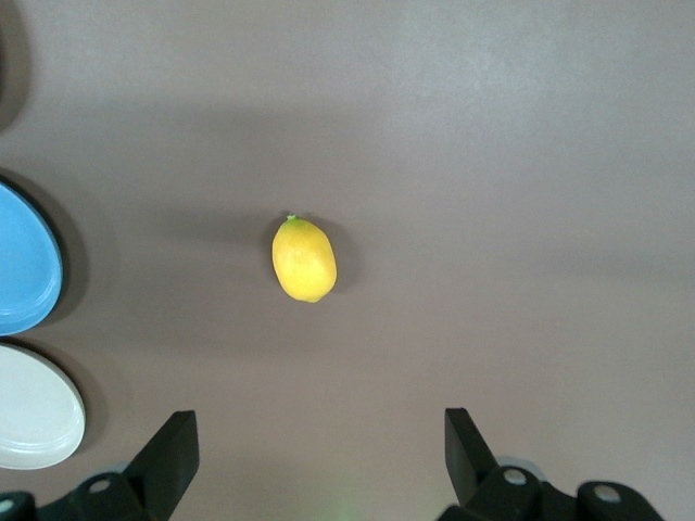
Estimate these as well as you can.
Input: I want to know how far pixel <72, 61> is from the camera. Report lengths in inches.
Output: 15.6
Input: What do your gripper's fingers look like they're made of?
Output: They look like they're made of black plastic or coated metal.
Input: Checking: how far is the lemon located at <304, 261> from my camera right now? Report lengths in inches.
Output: 16.2
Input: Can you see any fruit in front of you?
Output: Yes, I can.
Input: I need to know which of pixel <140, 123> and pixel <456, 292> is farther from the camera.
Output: pixel <456, 292>
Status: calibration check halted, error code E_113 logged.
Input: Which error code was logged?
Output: E_113
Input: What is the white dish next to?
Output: The white dish is next to a blue dish.
